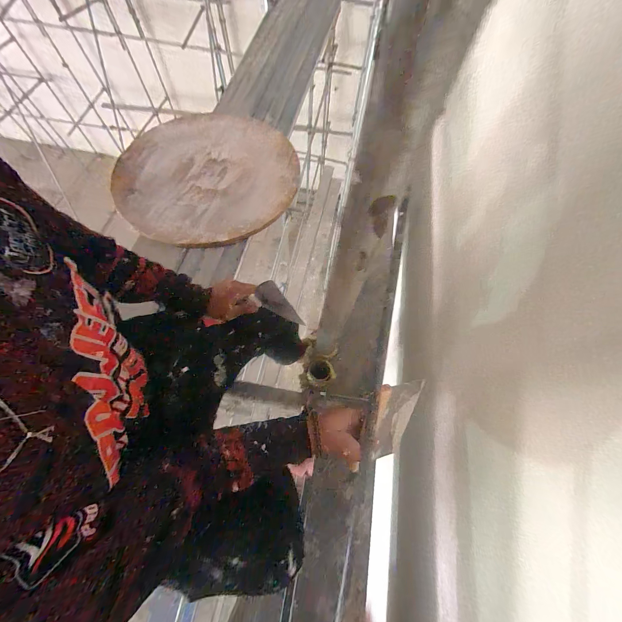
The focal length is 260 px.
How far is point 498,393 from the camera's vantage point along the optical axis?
81.6cm

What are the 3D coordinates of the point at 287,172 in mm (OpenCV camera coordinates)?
(-80, -469, 891)

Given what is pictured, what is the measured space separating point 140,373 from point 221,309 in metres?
0.192

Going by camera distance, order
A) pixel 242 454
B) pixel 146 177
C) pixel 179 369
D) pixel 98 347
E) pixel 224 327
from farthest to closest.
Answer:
pixel 146 177, pixel 224 327, pixel 179 369, pixel 242 454, pixel 98 347

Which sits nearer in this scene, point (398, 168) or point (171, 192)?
point (398, 168)

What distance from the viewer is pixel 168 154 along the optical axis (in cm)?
90.5

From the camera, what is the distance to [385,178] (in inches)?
7.82

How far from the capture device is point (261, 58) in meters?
1.279

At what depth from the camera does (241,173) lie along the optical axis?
89.2 cm

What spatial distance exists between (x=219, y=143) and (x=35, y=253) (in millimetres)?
899

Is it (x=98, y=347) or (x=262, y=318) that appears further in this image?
(x=262, y=318)

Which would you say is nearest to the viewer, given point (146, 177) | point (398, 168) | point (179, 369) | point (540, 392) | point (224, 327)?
point (398, 168)

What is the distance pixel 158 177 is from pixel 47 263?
78.6cm

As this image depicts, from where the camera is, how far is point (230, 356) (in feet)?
1.830

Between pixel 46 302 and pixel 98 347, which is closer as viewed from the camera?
pixel 46 302

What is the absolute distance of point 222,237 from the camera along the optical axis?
768mm

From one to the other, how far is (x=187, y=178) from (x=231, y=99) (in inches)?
29.88

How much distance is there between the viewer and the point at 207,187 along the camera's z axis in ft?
2.781

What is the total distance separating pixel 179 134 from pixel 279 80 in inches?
29.84

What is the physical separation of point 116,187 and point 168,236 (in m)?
0.271

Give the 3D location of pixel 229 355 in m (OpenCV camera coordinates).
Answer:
(-0.172, 0.094, 0.557)

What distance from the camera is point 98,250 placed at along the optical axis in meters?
0.433

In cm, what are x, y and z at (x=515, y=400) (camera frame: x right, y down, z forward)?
(61.8, 26.9, 79.4)
